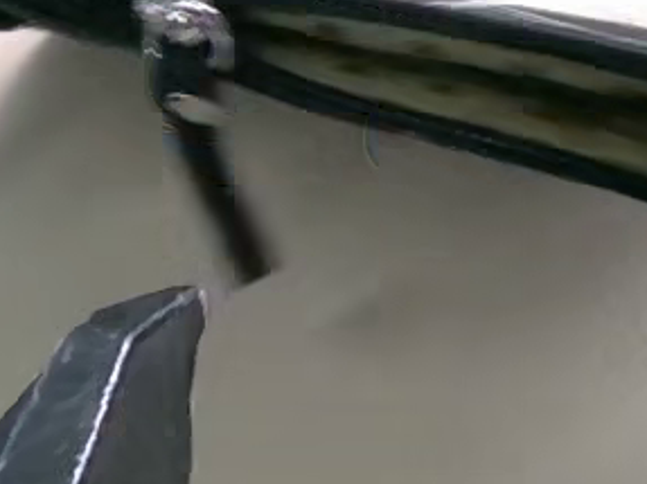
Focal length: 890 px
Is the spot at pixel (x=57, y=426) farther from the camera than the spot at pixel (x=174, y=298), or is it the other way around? The spot at pixel (x=174, y=298)
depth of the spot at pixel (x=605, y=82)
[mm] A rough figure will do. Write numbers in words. One hundred nineteen millimetres
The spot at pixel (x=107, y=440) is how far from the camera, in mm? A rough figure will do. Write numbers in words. Sixty-eight millimetres
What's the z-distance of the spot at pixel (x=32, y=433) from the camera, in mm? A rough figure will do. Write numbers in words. Sixty-seven millimetres
